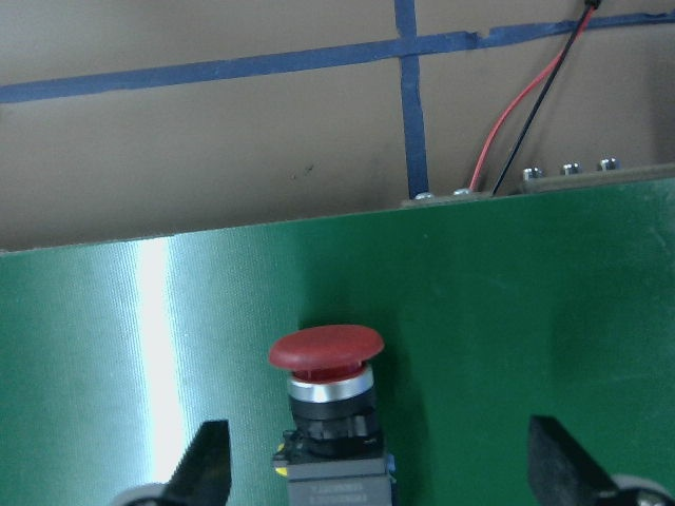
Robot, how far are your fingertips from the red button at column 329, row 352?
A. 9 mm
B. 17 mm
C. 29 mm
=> C.
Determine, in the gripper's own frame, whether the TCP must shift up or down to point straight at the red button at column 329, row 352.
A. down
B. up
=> B.
